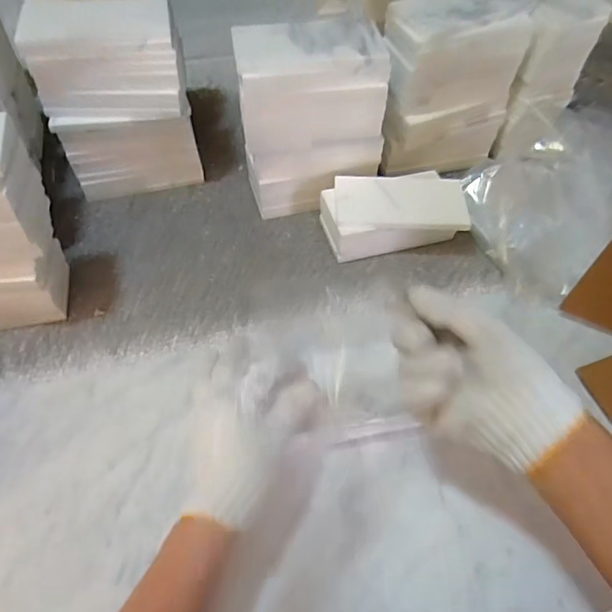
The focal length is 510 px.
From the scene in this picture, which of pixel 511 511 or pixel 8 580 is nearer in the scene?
pixel 8 580

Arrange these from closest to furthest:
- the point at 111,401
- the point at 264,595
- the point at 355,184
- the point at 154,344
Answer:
the point at 264,595 < the point at 111,401 < the point at 154,344 < the point at 355,184

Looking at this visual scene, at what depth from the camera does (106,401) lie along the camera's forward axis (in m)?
0.486

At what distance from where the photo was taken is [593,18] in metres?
0.581

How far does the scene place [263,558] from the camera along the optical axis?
0.398 m

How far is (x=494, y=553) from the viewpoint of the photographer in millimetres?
421

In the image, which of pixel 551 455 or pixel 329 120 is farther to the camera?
pixel 329 120

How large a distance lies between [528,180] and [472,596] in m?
0.449

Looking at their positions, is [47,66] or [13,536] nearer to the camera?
[13,536]

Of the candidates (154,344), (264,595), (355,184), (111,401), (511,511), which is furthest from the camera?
(355,184)

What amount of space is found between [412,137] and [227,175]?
0.256m

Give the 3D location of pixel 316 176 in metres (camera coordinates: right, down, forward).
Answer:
(0.012, -0.155, 0.609)

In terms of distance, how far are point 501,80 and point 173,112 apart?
1.317 feet

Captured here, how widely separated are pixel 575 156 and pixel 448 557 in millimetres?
529

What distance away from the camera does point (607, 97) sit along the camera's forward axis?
2.748 feet

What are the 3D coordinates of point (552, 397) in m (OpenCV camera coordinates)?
(0.154, 0.057, 0.317)

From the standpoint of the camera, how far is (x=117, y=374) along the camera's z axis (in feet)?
1.673

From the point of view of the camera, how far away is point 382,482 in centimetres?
44.4

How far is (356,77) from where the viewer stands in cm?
52.0

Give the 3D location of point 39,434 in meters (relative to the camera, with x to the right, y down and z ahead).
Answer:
(-0.242, 0.117, 0.463)

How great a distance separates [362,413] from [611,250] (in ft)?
0.917

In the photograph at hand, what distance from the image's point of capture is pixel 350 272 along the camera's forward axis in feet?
1.987

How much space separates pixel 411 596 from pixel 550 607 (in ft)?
0.373
